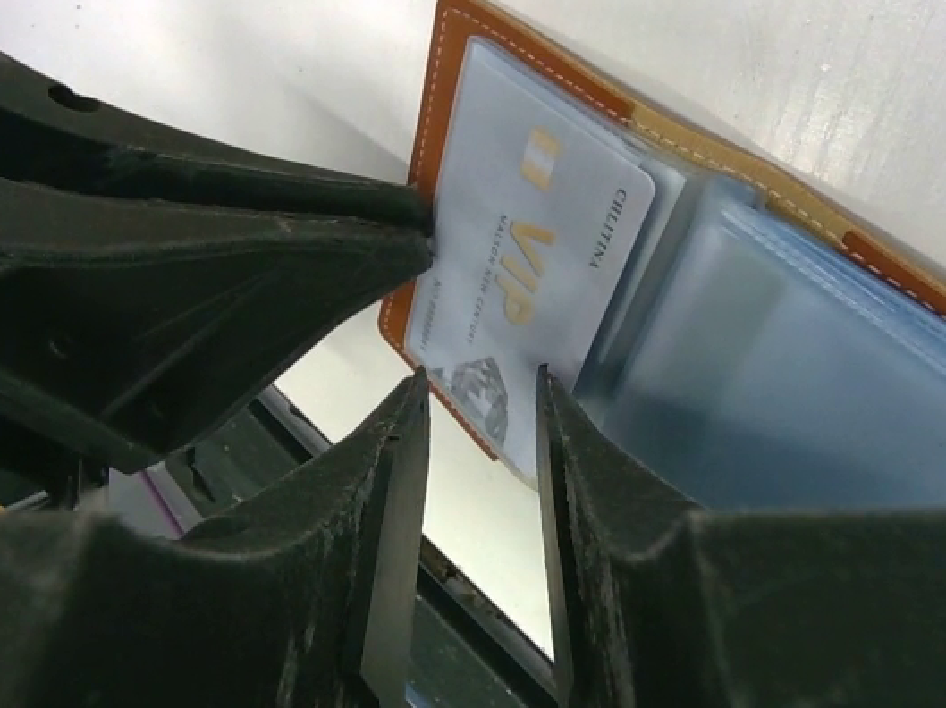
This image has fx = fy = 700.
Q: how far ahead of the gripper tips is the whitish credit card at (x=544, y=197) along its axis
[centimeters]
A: Along where the gripper points, the separation between its tips and the whitish credit card is 3 cm.
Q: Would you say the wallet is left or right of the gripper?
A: Relative to my fingers, the wallet is on my right.
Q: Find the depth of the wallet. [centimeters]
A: The camera sees the wallet at a depth of 11 cm.
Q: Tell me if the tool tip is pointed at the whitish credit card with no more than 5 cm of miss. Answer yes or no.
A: Yes
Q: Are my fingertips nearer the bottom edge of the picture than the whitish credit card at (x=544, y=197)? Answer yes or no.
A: Yes.
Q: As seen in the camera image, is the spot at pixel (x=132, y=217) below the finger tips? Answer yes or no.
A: No.
